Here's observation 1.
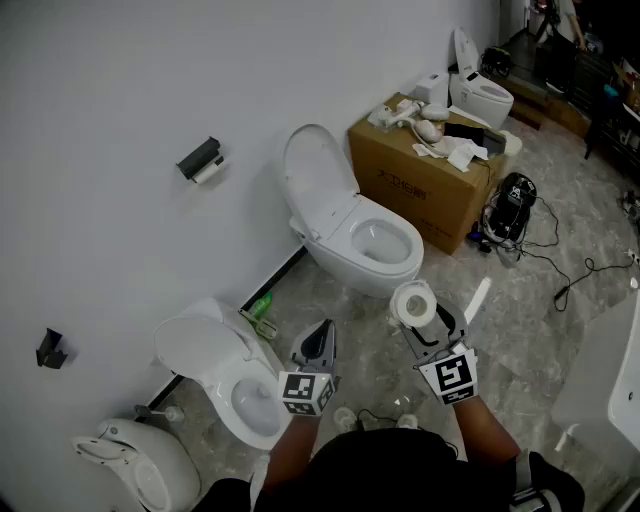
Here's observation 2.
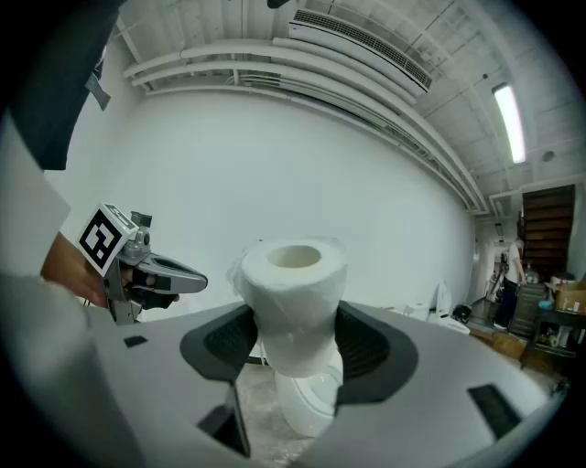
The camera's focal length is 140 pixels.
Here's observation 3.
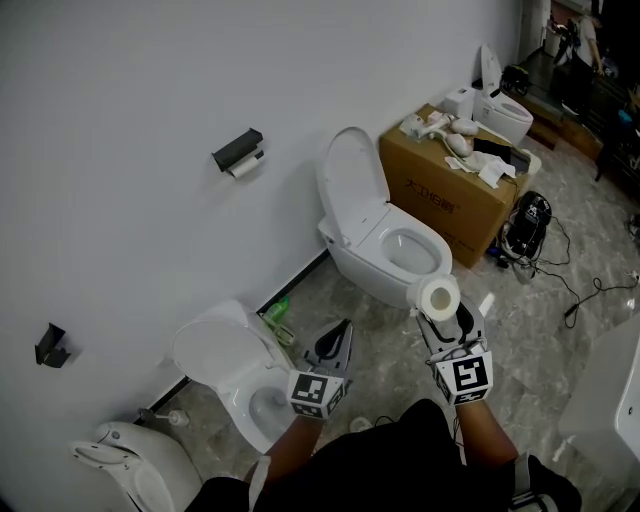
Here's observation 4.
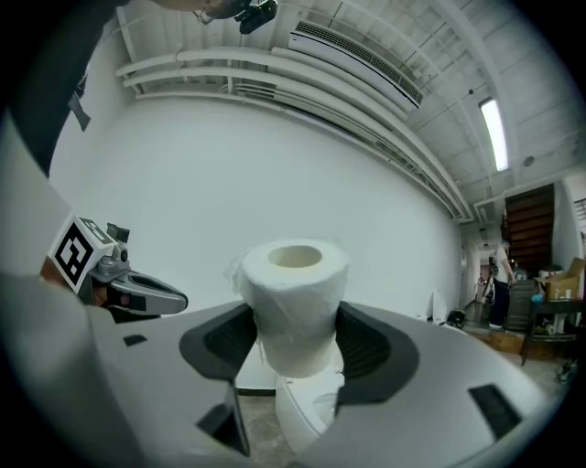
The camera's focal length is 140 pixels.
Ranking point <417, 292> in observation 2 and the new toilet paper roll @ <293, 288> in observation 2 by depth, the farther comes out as point <417, 292> in observation 2.
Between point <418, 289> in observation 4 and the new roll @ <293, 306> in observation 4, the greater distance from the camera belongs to point <418, 289> in observation 4.
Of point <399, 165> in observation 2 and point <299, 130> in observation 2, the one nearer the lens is point <299, 130> in observation 2.
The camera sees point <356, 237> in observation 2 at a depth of 119.1 cm.
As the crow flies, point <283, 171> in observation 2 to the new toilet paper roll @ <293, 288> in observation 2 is 115.0 cm.
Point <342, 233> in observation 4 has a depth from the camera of 112.8 cm.
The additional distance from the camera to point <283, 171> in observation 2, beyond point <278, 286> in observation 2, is 100.3 cm.
